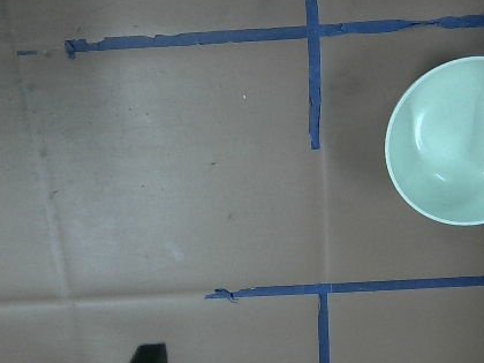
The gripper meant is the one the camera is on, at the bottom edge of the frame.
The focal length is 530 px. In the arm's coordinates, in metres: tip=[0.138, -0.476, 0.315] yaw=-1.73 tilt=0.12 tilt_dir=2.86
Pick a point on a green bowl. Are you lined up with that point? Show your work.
Green bowl: pixel (473, 140)
Where the gripper would land: (308, 149)
Gap right in the picture ≈ 0.144 m
Gap up in the picture ≈ 0.008 m
Picture right, in the arm's axes = (cos(yaw), sin(yaw)) = (cos(-1.73), sin(-1.73)) = (-0.159, -0.987)
Picture up, in the arm's axes = (-sin(yaw), cos(yaw)) = (0.987, -0.159)
Move = gap right × picture right + gap up × picture up = 0.144 × (-0.159, -0.987) + 0.008 × (0.987, -0.159) = (-0.015, -0.143) m
Target = tip + move = (0.138, -0.476) + (-0.015, -0.143) = (0.123, -0.619) m
Distance to move = √((-0.015)² + (-0.143)²) = 0.144 m
Lined up (within 0.02 m)? 0.144 ≥ 0.02, so no
